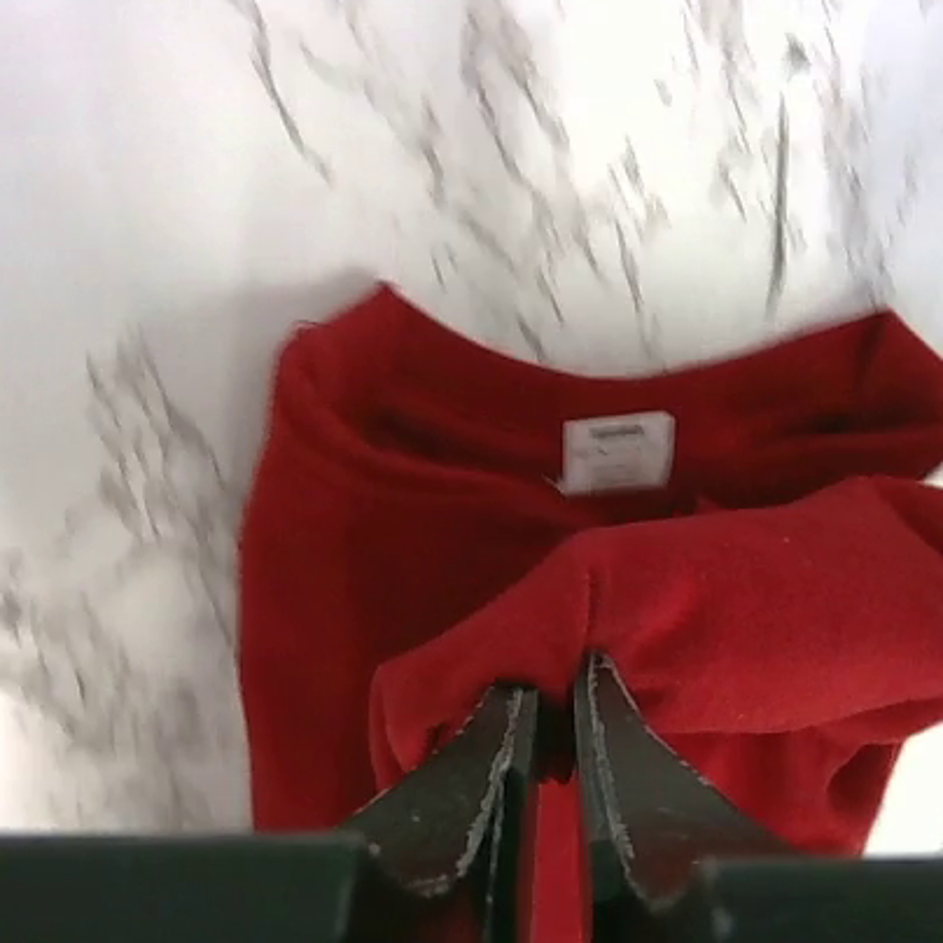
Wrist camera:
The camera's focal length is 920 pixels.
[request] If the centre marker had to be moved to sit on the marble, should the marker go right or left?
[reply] left
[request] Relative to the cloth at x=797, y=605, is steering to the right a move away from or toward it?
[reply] toward
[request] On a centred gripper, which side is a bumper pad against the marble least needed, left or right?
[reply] right
